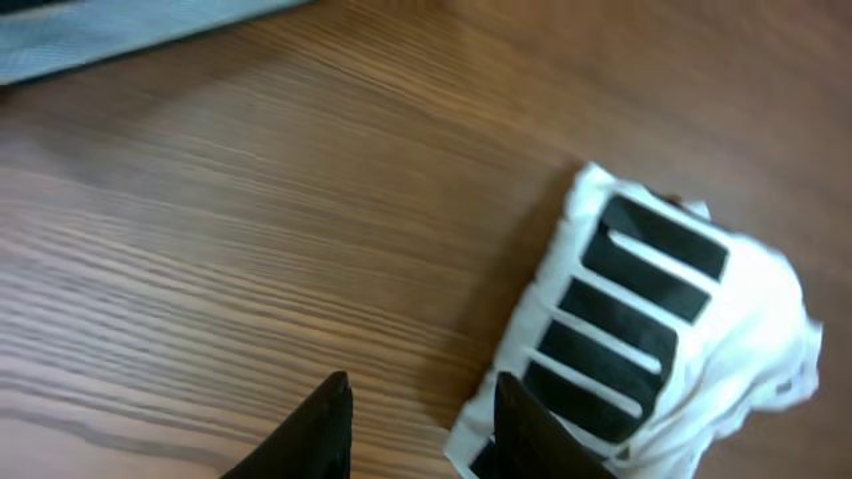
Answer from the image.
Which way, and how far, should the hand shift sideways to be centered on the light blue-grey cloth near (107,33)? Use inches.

left 5.8 inches

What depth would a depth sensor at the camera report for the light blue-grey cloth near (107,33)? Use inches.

7.8 inches

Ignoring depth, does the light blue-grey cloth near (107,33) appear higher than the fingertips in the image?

yes

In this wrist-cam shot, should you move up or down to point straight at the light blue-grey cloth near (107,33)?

up

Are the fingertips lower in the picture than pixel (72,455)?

no

